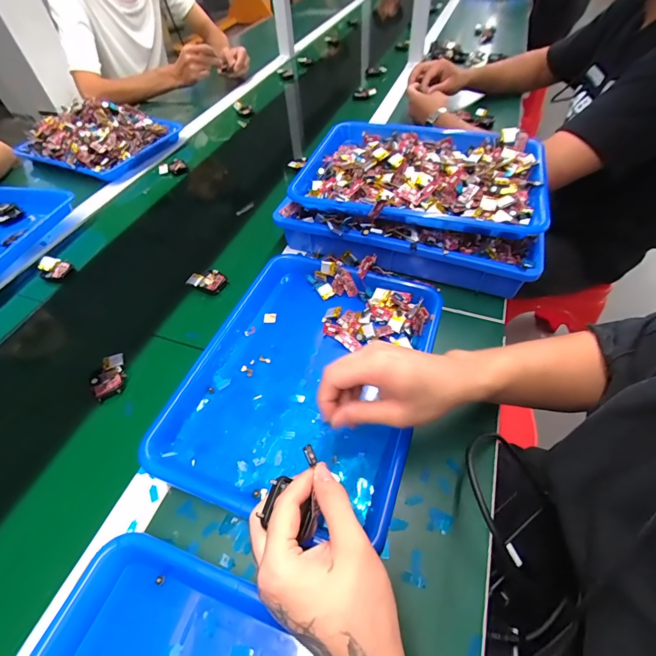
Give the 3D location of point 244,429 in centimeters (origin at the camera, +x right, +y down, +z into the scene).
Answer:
(-9.0, 10.9, 37.9)

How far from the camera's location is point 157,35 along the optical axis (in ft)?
3.587

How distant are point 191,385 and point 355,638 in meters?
0.296

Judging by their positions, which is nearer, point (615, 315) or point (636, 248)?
point (636, 248)

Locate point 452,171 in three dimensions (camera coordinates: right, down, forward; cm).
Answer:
(17.3, -21.8, 49.2)

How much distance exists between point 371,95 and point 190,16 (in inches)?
27.08

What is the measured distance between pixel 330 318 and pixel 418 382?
195mm

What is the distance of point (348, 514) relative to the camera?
0.234 m

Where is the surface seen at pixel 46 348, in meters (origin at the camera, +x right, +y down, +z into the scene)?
(-0.771, 0.057, 0.965)

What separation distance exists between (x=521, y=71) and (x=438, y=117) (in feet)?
1.012

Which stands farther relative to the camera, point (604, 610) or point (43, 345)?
point (43, 345)

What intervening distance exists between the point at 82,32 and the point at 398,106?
0.820 metres

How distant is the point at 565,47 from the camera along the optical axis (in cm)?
75.4

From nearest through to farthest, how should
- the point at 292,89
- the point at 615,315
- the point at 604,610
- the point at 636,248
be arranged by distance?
the point at 604,610 → the point at 636,248 → the point at 292,89 → the point at 615,315

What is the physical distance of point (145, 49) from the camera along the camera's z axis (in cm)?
105.7

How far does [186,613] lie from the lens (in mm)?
286

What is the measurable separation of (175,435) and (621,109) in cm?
74.1

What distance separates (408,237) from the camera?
1.582 ft

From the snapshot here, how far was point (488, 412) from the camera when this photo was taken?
1.221 feet

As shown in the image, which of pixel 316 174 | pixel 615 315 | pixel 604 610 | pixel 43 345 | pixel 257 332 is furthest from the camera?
pixel 615 315

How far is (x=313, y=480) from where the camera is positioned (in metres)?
0.258

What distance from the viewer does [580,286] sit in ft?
2.794

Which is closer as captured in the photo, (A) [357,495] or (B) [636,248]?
(A) [357,495]
